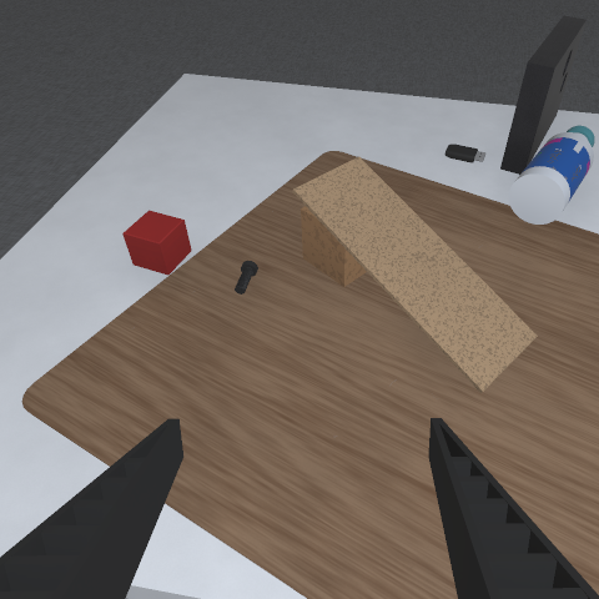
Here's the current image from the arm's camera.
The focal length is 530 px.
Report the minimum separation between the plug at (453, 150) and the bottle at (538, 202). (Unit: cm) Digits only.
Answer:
5.2
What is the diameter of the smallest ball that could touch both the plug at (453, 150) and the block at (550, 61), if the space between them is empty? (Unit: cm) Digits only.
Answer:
1.9
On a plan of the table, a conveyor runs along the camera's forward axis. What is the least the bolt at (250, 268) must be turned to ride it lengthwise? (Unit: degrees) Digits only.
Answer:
15
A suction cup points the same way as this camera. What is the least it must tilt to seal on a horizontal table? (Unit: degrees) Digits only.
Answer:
46
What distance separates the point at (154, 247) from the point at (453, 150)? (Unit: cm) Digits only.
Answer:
31.4
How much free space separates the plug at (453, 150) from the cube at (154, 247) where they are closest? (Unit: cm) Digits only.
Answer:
27.7
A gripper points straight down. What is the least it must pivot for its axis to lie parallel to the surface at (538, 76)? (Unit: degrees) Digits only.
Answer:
0
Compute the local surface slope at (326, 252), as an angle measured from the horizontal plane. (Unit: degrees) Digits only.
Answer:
90
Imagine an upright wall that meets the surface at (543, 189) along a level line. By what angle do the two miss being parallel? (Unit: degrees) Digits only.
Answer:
0
